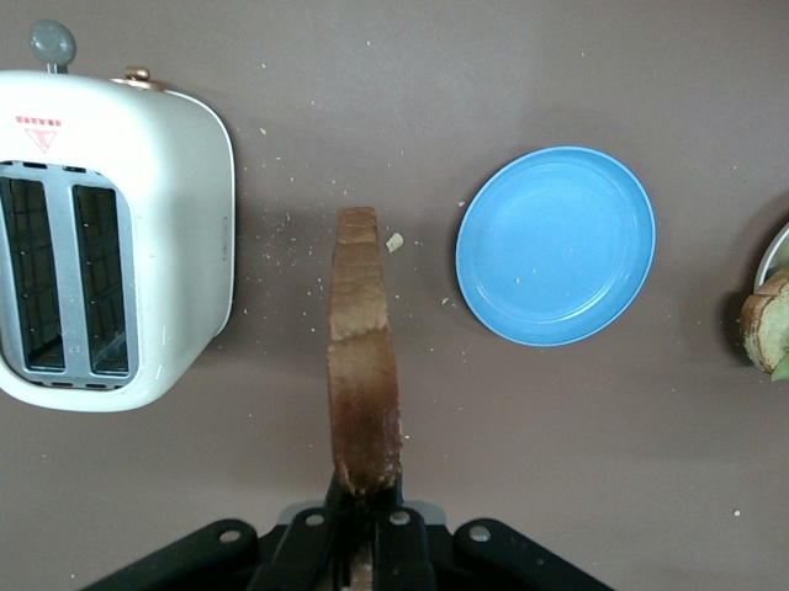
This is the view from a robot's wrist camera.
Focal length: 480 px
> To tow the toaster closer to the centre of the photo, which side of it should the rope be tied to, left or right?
right
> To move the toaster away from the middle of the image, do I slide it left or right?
left
